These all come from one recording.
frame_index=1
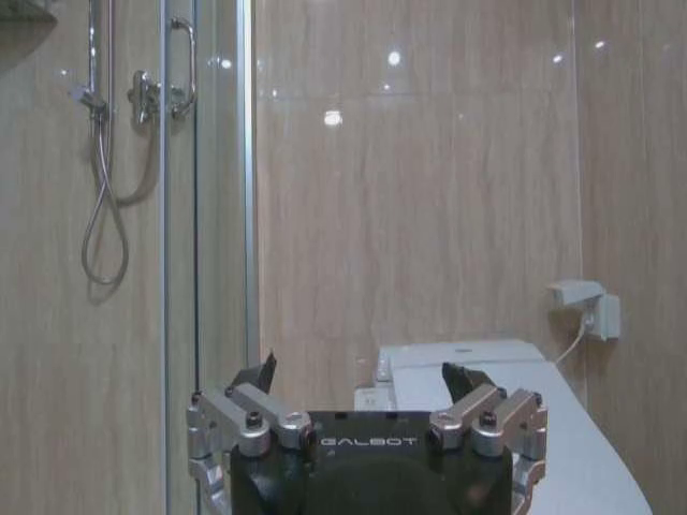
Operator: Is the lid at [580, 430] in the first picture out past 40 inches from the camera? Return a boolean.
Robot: False
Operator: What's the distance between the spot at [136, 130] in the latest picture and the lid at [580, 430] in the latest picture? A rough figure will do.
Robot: 50 inches
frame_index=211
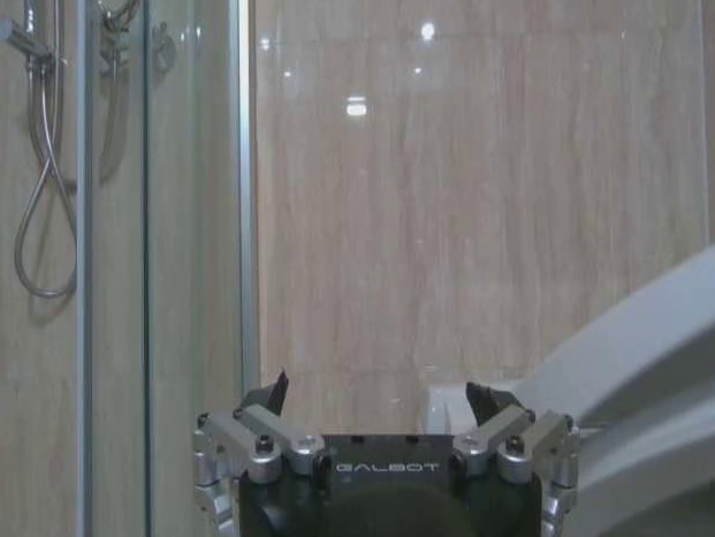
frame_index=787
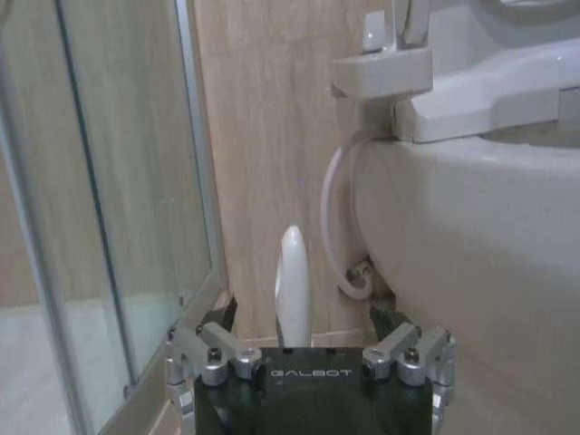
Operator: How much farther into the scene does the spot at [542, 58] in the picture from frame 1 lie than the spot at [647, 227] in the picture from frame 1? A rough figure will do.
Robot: 9 inches
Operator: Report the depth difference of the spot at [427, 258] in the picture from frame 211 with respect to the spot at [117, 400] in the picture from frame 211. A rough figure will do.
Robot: 18 inches
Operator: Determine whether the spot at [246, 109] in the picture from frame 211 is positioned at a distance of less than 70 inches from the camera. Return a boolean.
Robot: True
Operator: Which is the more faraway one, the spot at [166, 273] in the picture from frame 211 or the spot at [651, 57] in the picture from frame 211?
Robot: The spot at [651, 57] in the picture from frame 211
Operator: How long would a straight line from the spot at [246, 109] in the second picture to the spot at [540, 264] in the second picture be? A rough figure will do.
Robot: 28 inches
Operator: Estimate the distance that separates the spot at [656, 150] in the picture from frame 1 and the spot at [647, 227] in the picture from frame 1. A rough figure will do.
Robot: 6 inches
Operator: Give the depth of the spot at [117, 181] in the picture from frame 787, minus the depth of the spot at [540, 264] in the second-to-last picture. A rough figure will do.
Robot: -16 inches
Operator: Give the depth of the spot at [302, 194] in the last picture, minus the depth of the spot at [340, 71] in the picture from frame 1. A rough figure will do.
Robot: -17 inches
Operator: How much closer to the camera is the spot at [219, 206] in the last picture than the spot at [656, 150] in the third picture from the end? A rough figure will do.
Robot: 6 inches
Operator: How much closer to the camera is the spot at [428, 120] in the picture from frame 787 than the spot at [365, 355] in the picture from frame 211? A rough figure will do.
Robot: 18 inches
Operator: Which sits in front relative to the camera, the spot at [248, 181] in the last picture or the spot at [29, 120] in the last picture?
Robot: The spot at [29, 120] in the last picture
